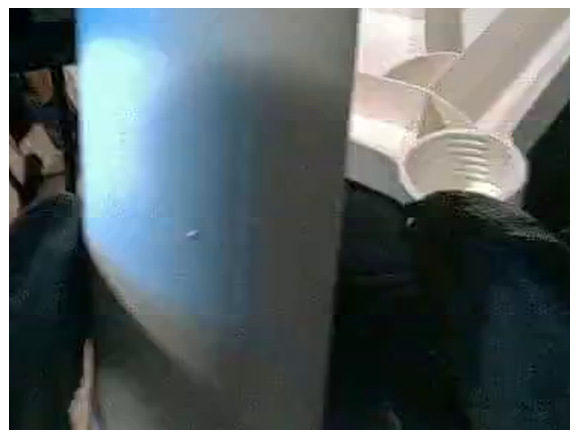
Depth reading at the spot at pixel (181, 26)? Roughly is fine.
66 mm
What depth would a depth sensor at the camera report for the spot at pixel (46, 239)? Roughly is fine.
76 mm
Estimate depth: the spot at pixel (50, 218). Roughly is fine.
81 mm
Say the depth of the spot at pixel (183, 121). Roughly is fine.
69 mm
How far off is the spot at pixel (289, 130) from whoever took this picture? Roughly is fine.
71 mm
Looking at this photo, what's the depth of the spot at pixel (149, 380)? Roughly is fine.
80 mm
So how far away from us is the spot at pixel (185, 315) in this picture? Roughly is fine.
76 mm
